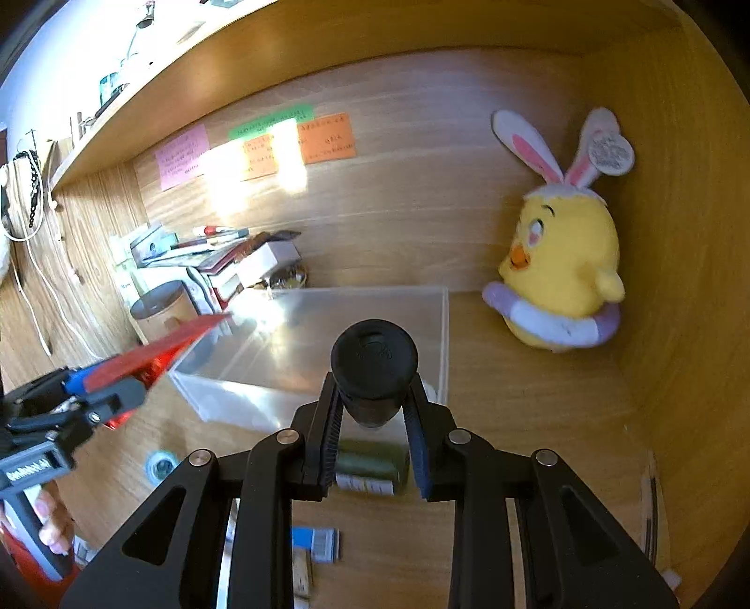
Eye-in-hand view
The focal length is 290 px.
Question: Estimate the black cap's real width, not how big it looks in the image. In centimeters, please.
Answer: 2.7

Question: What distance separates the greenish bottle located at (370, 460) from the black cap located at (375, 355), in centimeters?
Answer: 13.2

